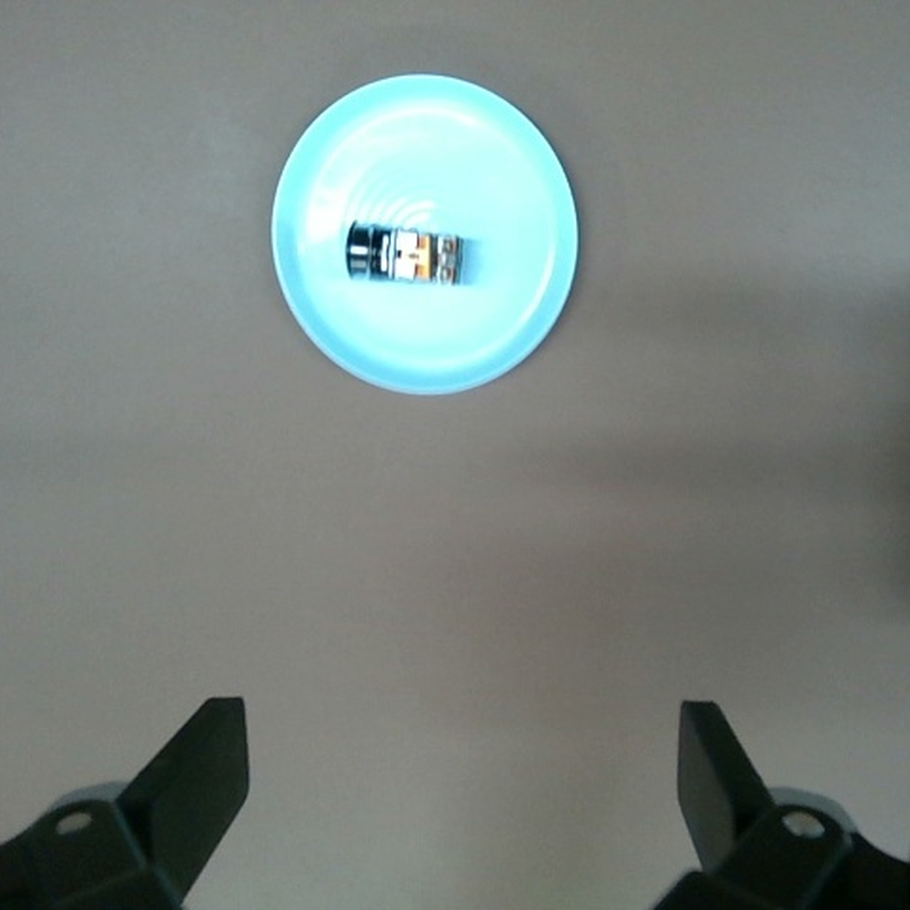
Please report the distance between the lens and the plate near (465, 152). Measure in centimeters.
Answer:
It's 44.2 centimeters away.
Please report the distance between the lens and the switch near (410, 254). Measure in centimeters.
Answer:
It's 42.6 centimeters away.
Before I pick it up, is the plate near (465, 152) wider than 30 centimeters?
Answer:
no
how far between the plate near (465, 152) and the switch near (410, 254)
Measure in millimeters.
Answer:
~75 millimeters
